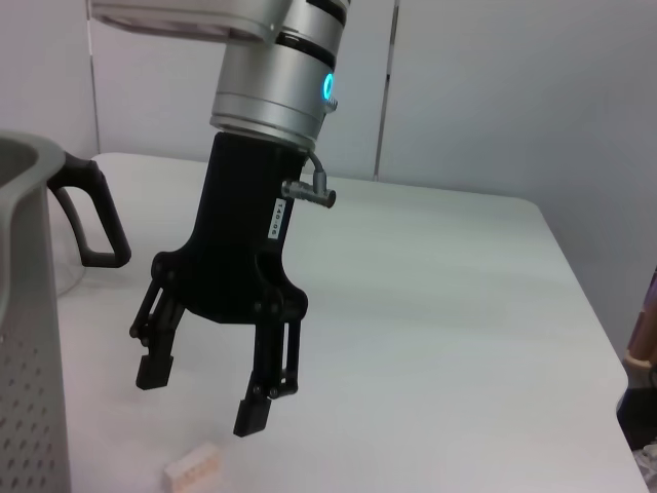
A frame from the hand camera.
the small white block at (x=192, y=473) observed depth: 35.4 centimetres.
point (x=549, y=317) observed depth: 55.2 centimetres.
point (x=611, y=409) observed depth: 44.5 centimetres.
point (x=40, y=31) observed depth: 69.8 centimetres.
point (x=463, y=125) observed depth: 81.2 centimetres.
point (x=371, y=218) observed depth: 72.0 centimetres.
